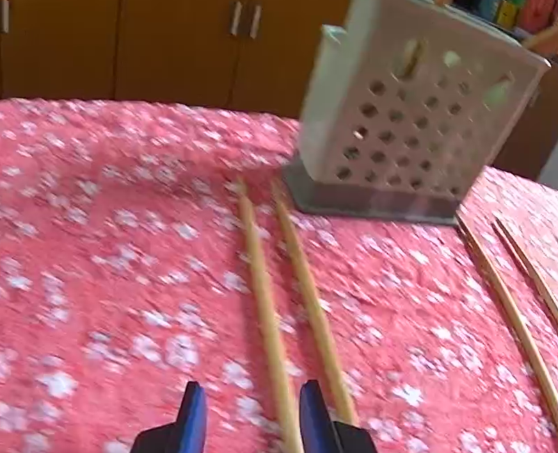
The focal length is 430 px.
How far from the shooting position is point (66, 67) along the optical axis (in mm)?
1146

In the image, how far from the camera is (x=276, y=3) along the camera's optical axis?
1184 millimetres

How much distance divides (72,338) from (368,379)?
0.127 m

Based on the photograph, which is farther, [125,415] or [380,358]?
[380,358]

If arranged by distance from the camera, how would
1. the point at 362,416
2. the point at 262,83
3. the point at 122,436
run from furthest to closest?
1. the point at 262,83
2. the point at 362,416
3. the point at 122,436

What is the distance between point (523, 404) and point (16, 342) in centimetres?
24.4

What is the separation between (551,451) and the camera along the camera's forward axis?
0.162 m

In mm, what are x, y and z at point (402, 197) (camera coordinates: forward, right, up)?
(274, 81, 20)

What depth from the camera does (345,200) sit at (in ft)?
0.872

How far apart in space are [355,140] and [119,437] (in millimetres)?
192

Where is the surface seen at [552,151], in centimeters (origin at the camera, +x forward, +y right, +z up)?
(176.4, 133.1, 41.3)

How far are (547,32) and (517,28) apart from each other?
1875mm

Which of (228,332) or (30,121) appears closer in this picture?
(228,332)

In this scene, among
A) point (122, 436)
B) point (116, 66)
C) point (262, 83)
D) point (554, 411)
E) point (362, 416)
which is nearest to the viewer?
point (122, 436)

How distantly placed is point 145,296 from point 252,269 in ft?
0.180

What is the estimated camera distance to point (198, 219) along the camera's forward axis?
0.234m

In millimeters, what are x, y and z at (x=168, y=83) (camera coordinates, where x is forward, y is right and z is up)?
(1277, -340, 465)

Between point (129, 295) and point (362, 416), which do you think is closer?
point (362, 416)

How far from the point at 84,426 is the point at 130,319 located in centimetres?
5.2

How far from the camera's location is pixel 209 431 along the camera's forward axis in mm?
140

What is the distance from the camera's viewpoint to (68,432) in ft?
0.406

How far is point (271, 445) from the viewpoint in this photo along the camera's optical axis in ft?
0.464

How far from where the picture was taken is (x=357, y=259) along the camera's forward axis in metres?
0.241
